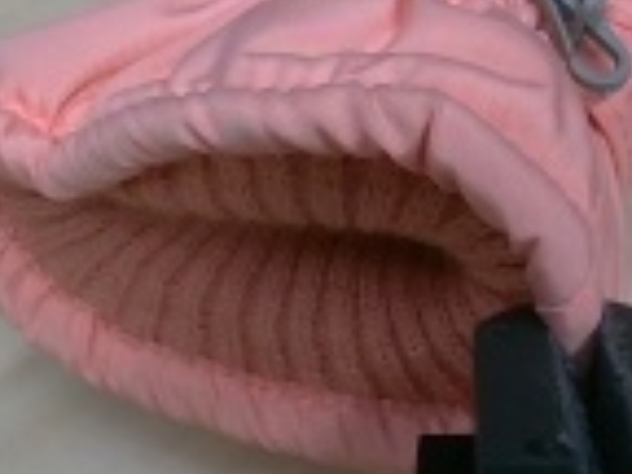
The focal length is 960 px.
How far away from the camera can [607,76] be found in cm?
11.4

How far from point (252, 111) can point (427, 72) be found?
18 mm

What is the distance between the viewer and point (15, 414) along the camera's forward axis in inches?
6.29

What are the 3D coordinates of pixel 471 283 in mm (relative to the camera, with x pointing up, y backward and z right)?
(-6, -121, 20)

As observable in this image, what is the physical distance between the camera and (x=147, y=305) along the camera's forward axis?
0.137 meters

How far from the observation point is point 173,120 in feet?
0.327

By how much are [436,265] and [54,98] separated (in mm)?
50

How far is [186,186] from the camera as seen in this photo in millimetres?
119

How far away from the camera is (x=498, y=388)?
0.085 m

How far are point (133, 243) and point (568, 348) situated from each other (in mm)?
64

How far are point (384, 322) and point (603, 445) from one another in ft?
0.145

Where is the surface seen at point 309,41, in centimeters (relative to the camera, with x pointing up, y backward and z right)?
(2.0, -10.3, 0.0)

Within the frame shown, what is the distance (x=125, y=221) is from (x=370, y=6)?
0.156 ft

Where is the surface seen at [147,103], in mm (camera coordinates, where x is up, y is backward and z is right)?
(13, -102, -16)

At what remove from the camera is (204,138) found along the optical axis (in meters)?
0.099

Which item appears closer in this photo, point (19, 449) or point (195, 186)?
point (195, 186)

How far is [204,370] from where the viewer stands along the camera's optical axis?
0.437ft

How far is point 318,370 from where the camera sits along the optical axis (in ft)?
0.422

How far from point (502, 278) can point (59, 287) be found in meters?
0.064
